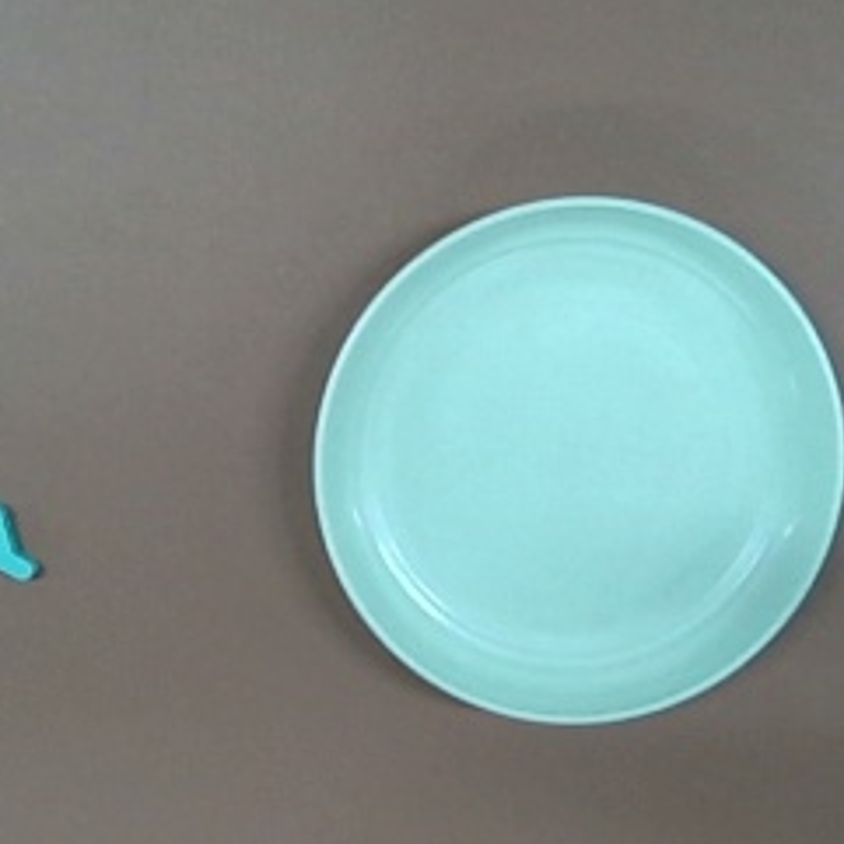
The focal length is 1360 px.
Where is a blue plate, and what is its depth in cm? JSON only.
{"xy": [579, 422], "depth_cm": 52.2}
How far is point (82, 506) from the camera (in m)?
0.537
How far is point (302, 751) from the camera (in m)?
0.556
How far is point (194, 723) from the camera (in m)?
0.554
